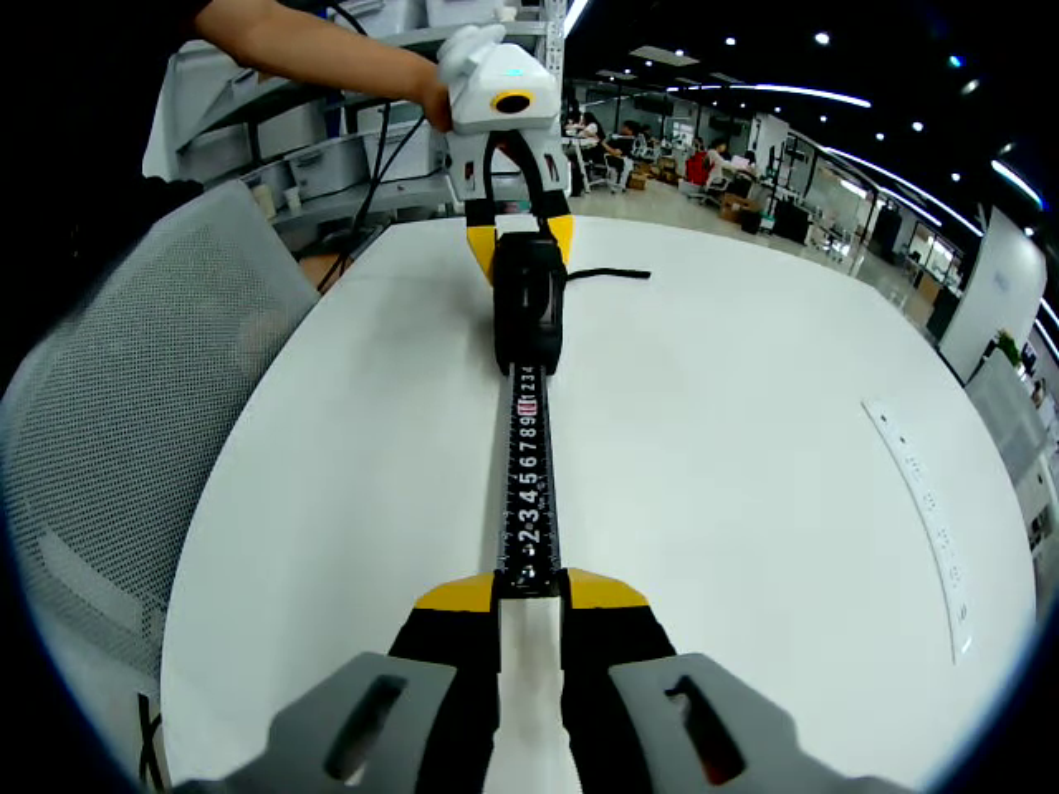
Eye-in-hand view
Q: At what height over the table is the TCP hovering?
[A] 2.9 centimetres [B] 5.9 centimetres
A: [A]
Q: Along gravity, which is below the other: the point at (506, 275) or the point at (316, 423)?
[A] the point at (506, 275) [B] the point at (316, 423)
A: [B]
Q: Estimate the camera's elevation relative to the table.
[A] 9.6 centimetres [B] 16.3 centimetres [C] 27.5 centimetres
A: [B]
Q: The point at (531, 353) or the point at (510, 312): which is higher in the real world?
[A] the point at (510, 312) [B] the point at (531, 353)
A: [A]
